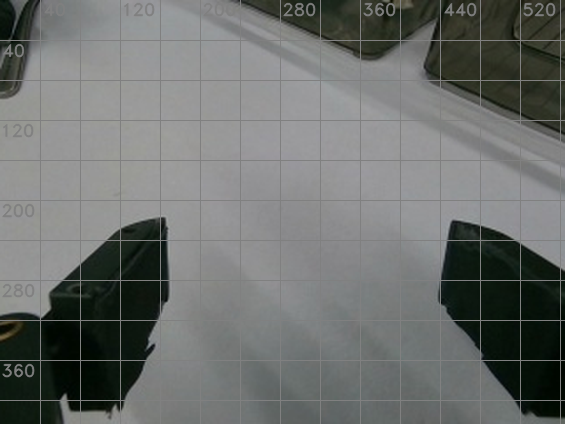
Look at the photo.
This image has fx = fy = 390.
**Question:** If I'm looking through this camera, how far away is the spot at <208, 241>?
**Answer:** Around 15.0 centimeters

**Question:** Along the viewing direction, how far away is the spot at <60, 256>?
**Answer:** Around 14.7 centimeters

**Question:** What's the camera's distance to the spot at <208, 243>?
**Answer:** Around 14.9 centimeters

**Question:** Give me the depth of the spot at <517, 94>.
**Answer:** Around 17.9 centimeters

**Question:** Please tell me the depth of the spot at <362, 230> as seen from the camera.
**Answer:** Around 15.1 centimeters

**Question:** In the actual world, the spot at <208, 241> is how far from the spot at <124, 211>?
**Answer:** Around 4.1 centimeters

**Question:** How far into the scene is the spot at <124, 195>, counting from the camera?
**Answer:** Around 16.6 centimeters

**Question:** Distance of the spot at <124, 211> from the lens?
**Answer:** Around 16.0 centimeters

